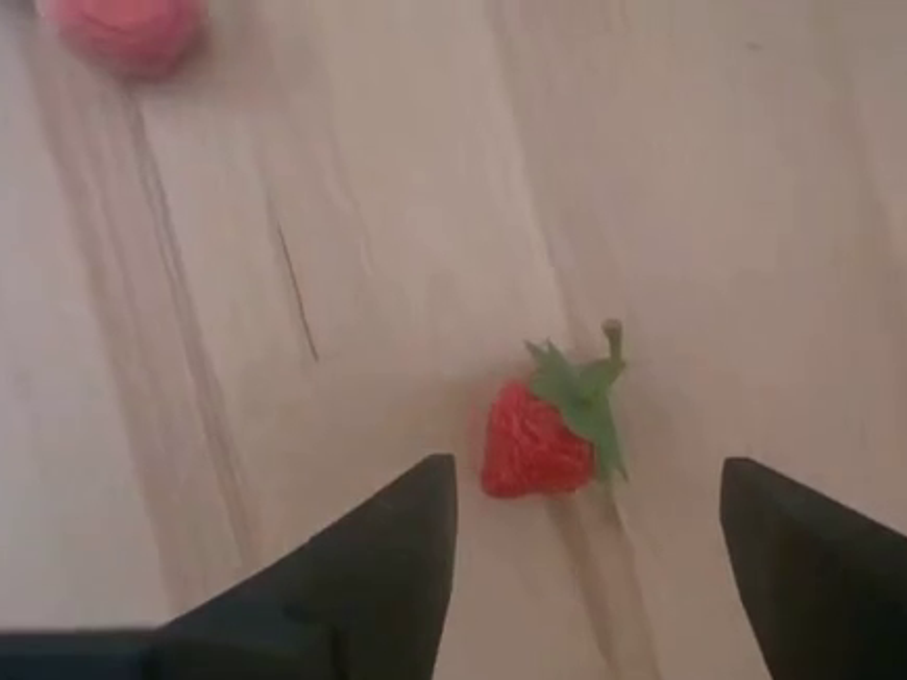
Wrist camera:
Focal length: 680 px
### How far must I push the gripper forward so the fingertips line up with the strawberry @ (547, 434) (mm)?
47 mm.

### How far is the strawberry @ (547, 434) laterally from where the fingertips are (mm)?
Left by 9 mm.

